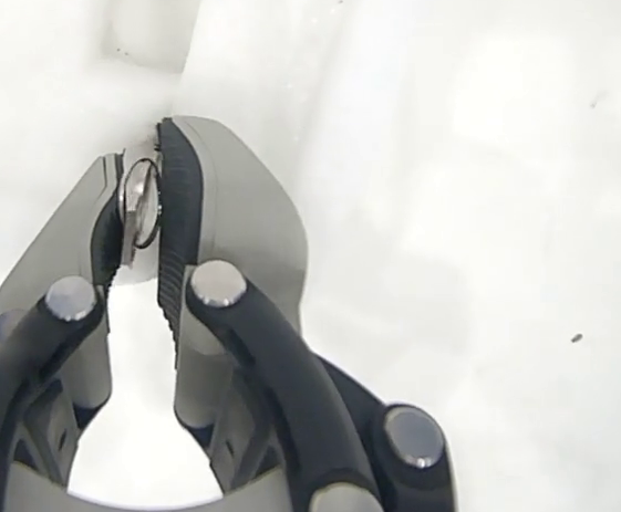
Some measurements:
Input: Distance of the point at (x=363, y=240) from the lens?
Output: 18 cm
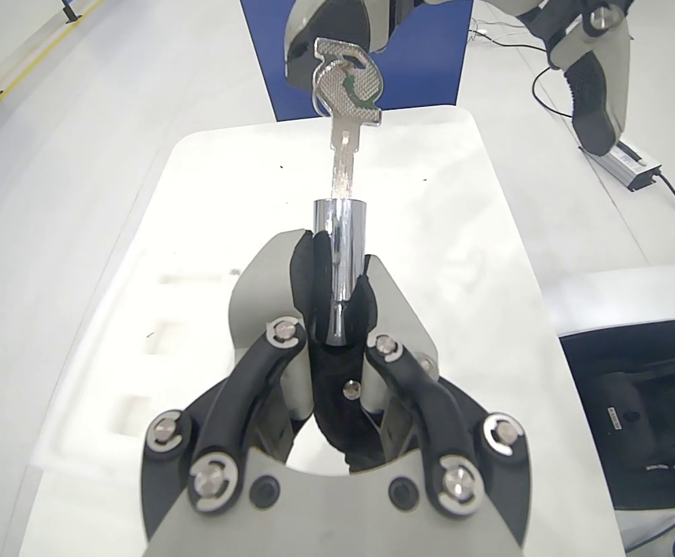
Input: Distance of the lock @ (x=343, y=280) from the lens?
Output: 11 cm
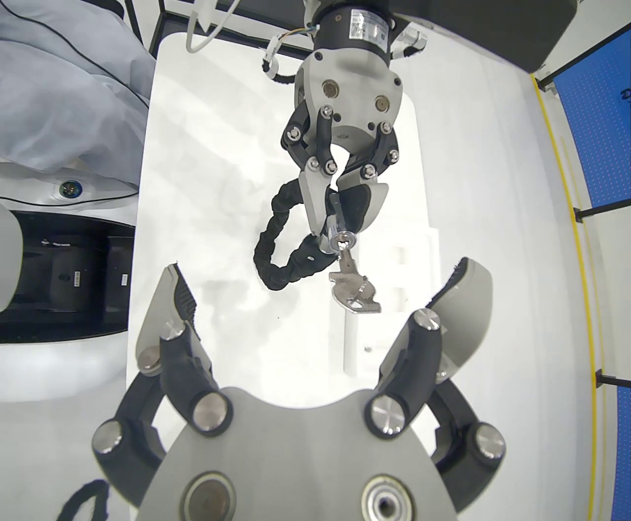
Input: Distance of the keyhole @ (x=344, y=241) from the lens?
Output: 16 cm
